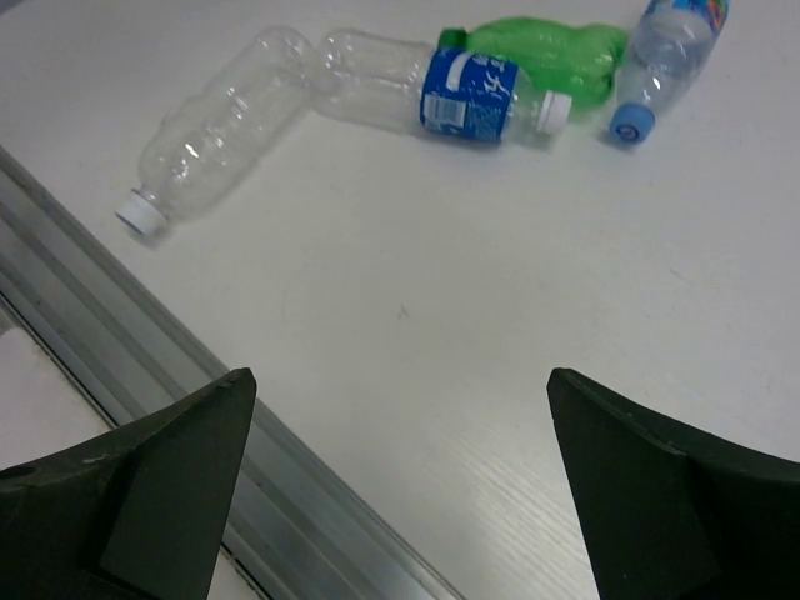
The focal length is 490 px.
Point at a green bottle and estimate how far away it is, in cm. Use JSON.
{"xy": [573, 61], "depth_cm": 40.1}
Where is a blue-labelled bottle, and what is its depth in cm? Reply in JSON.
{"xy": [670, 46], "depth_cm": 39.6}
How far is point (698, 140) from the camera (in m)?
0.41
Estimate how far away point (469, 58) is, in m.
0.38
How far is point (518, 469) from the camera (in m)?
0.32
